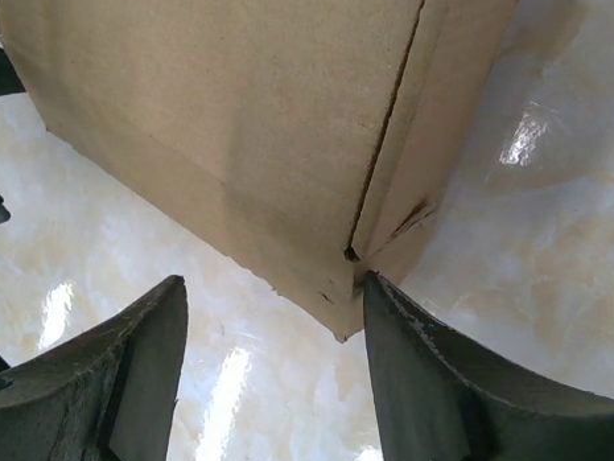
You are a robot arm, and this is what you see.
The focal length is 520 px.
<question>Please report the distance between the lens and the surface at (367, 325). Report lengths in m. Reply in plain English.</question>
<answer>The surface at (367, 325) has a depth from the camera of 0.141 m.</answer>
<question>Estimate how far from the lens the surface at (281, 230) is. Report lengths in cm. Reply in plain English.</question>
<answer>The surface at (281, 230) sits 14.2 cm from the camera.</answer>
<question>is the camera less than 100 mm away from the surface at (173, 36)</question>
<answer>No</answer>
